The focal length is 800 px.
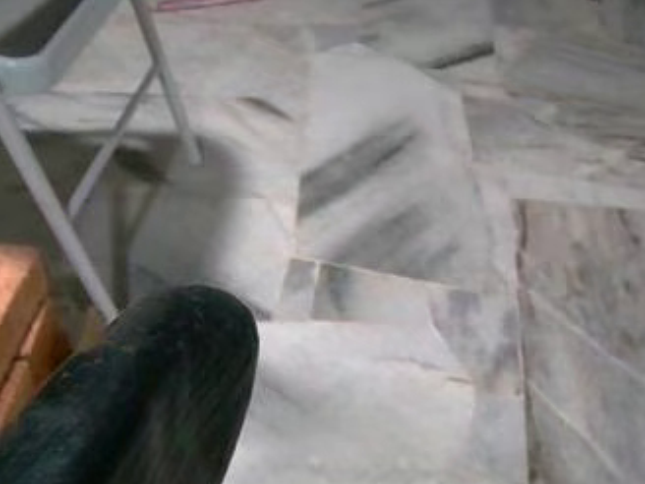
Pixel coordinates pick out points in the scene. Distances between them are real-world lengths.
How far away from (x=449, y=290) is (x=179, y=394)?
1.165 m

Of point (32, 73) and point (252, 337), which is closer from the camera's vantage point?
point (252, 337)

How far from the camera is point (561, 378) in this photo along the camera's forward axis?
1103mm

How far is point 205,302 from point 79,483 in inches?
1.23

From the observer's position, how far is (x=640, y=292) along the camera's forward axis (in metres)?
1.248

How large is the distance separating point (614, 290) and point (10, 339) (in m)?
0.874

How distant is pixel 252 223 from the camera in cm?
131.7

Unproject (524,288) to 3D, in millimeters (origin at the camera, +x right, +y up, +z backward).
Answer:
(320, -73, -1239)

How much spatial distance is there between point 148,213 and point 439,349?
514 mm

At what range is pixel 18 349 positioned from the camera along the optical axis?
914 mm

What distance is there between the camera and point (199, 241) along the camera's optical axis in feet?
4.188

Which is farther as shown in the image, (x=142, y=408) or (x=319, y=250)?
(x=319, y=250)

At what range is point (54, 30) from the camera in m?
0.924

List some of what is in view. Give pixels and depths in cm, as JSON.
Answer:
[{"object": "marble floor", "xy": [402, 392], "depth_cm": 107.1}]

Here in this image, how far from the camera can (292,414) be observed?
3.397ft

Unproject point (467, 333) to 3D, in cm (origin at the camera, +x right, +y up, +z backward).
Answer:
(21.3, -13.5, -116.0)

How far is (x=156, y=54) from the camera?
1295 mm

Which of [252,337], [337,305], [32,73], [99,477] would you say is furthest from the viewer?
[337,305]
